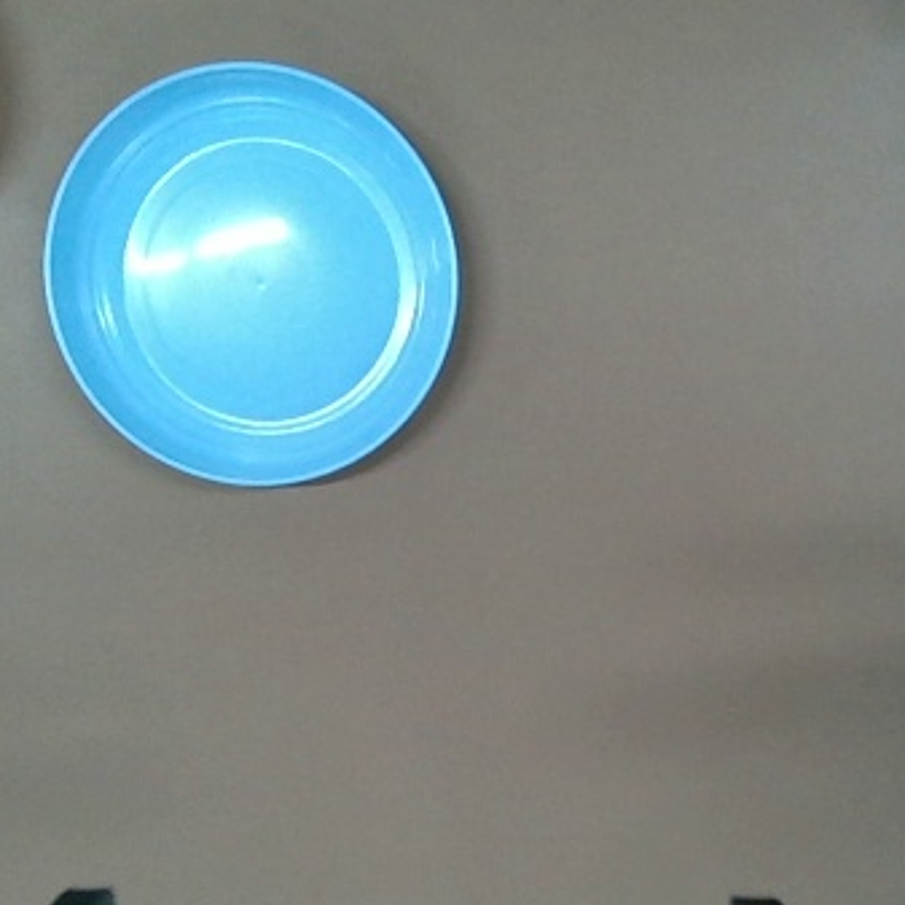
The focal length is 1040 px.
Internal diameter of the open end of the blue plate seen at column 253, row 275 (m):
0.187
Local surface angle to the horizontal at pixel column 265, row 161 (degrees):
5
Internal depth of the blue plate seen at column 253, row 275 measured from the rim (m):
0.016
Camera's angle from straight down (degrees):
6
